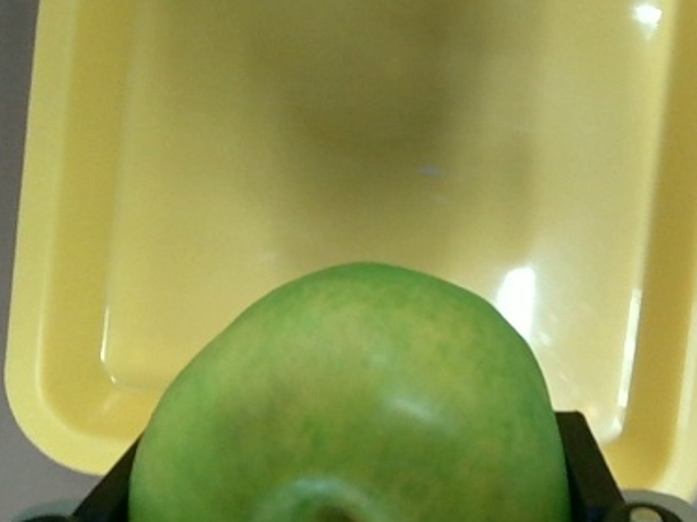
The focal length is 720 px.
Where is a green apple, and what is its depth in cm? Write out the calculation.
Position in the image: (351, 457)
Endpoints: (142, 439), (558, 439)
Apparent size = 558 - 142 = 416 px
True size ≈ 7.0 cm
Depth = focal length × true size / apparent size = 720 × 7.0 / 416 = 12.1 cm
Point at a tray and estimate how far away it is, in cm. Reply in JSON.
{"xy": [463, 58], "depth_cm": 28.6}
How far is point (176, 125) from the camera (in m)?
0.29
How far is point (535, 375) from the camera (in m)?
0.13
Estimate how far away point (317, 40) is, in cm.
28.8
